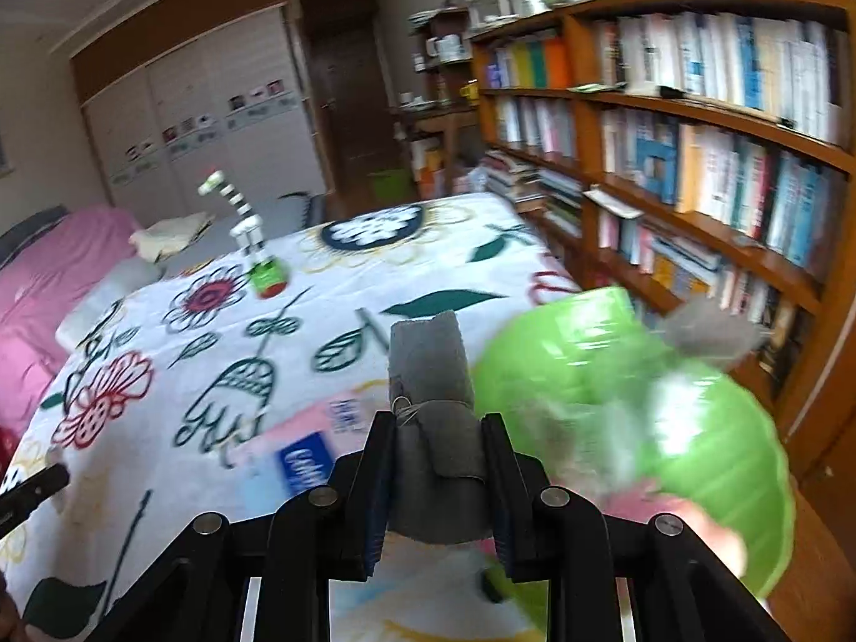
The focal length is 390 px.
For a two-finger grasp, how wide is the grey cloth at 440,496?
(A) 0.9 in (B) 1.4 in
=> (A) 0.9 in
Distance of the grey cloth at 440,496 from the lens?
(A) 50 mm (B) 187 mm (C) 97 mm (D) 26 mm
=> (C) 97 mm
